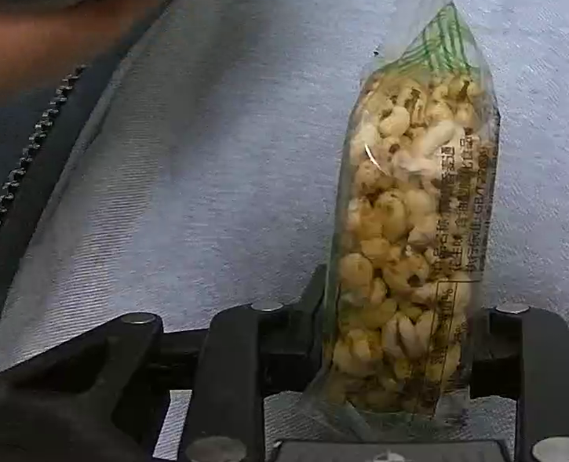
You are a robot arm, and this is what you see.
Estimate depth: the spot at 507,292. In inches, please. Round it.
Depth: 7 inches.
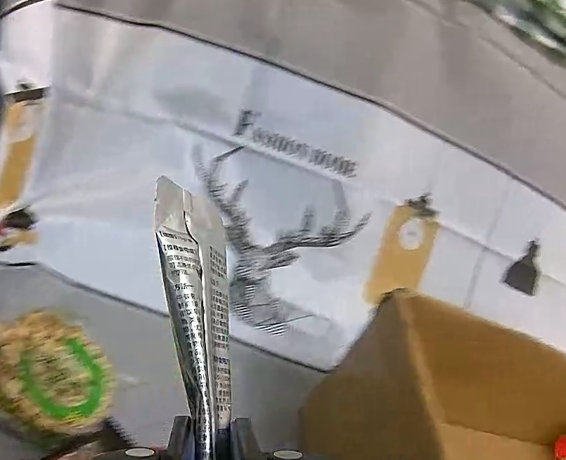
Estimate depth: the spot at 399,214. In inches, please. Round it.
Depth: 22 inches.
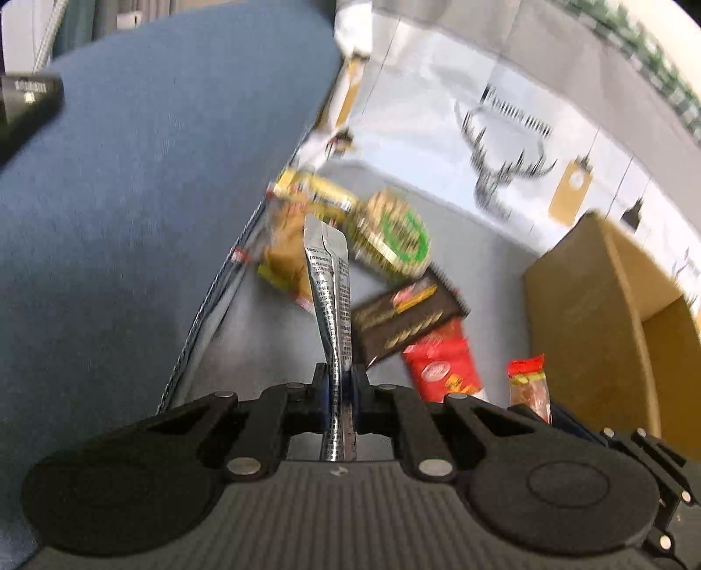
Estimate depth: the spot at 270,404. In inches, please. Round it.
Depth: 4 inches.
